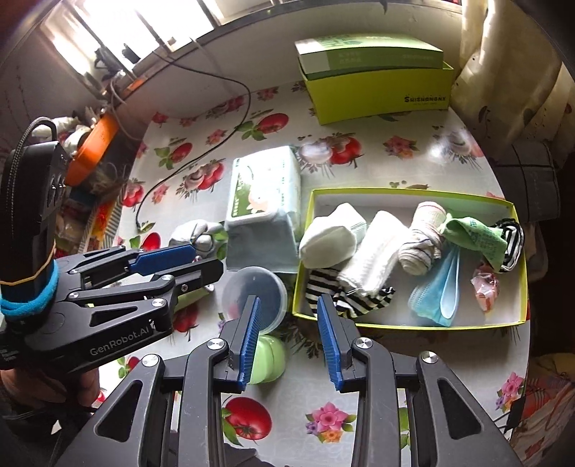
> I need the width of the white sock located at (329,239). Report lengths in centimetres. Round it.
Close to 5 cm.
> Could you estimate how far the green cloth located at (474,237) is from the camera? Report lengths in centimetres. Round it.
16 cm or so.
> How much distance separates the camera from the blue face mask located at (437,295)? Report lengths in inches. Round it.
It's 7 in away.
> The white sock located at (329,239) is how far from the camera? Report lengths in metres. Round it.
It's 0.21 m away.
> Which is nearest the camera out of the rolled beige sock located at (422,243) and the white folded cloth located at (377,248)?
Pretty sure it's the rolled beige sock.
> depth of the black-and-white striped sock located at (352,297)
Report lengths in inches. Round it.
Somewhere near 8 in.
